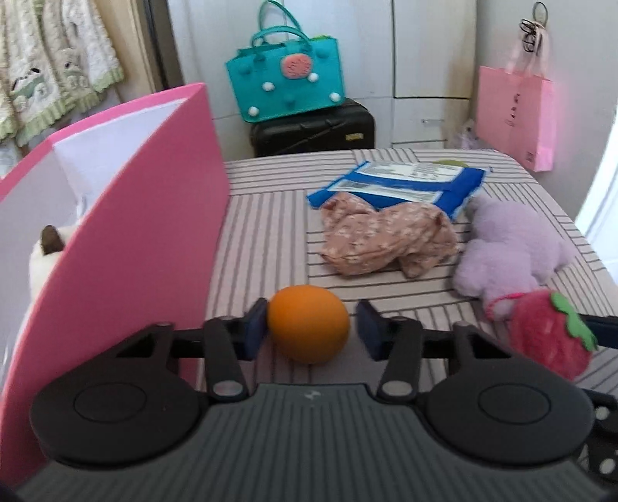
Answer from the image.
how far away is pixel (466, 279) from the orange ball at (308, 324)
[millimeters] about 97 millimeters
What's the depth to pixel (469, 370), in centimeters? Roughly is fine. about 6 centimeters
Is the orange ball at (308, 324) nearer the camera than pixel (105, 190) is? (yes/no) no
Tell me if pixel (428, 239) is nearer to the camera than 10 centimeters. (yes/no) no
